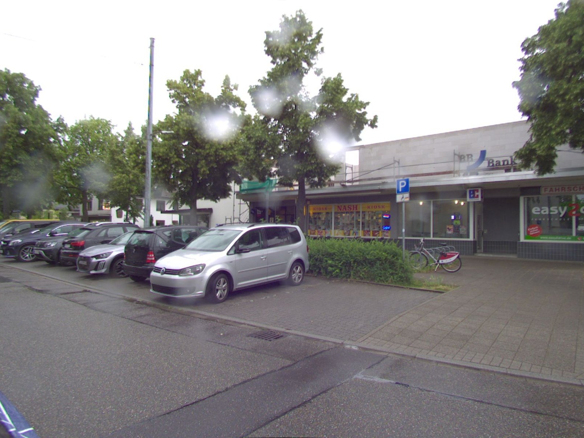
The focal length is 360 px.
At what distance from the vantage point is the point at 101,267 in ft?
34.7

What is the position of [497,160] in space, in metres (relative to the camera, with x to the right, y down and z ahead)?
(9.81, -2.74, 17.62)

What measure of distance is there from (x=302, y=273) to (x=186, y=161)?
13870mm

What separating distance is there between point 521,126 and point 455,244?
242 inches

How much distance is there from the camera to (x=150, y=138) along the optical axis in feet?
60.9

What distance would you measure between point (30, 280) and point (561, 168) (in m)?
19.7

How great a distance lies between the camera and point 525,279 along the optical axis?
34.7ft

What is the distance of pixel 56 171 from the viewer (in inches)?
1156

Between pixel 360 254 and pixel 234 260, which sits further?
pixel 360 254

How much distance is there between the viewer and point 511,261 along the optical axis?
15.9 m

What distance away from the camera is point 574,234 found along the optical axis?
52.8 feet

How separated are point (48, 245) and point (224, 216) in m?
22.2

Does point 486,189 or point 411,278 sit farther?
point 486,189

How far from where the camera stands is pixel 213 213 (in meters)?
36.9

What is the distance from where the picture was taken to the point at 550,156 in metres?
12.8

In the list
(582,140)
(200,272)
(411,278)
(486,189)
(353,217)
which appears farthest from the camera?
(353,217)

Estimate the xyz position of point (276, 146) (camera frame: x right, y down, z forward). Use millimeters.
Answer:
(-694, -3044, 15831)

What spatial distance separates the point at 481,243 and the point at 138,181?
82.5 ft

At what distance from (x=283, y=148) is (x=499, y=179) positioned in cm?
1036

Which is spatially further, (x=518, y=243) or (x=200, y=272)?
(x=518, y=243)

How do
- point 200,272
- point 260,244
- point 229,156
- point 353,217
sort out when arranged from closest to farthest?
point 200,272 → point 260,244 → point 229,156 → point 353,217

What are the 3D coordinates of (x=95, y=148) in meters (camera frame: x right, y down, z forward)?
(-18.60, -6.55, 34.15)

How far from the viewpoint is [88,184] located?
1366 inches
